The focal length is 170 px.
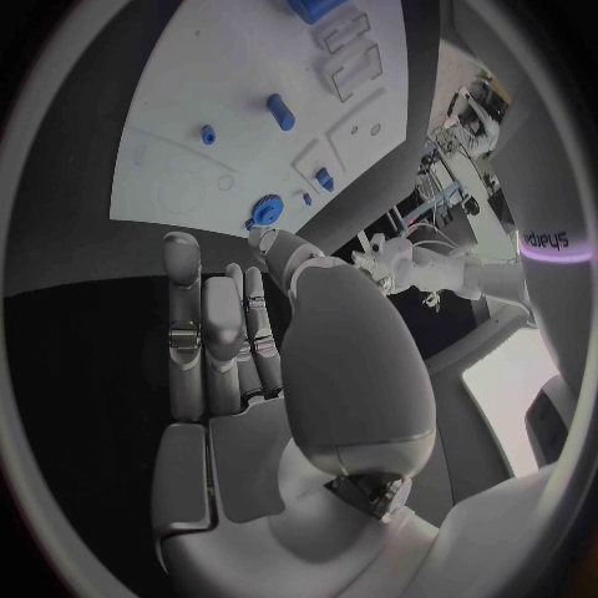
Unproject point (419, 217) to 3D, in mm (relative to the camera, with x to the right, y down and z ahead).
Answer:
(1103, -576, 1181)

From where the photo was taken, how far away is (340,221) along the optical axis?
0.507 metres

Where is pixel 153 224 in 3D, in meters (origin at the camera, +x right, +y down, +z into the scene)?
(-0.201, -0.084, 0.180)

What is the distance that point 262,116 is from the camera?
142 mm

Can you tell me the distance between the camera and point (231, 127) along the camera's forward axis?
5.33 inches

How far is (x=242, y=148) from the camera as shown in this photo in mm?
167

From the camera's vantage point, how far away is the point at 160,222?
0.183 m

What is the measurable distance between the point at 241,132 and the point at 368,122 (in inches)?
8.00

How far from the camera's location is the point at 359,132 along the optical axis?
0.214 meters

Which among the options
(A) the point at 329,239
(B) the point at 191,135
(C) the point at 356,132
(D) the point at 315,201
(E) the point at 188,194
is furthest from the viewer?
(A) the point at 329,239

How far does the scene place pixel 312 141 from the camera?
0.208 meters

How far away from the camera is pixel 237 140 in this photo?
0.152 meters

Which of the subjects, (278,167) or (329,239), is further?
(329,239)

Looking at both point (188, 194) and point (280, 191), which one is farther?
point (280, 191)

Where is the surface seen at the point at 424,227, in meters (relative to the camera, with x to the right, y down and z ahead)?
(1.176, -0.517, 1.206)

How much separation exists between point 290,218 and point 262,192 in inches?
4.67

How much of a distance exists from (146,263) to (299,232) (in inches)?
14.24

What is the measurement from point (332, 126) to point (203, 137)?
0.183 meters

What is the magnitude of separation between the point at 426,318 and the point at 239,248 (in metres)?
2.909

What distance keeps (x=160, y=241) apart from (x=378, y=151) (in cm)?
43.1

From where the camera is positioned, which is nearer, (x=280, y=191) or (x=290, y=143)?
(x=290, y=143)

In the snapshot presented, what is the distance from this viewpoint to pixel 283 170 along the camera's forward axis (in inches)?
9.23

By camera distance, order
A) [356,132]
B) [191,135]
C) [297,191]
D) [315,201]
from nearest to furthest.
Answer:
1. [191,135]
2. [356,132]
3. [297,191]
4. [315,201]
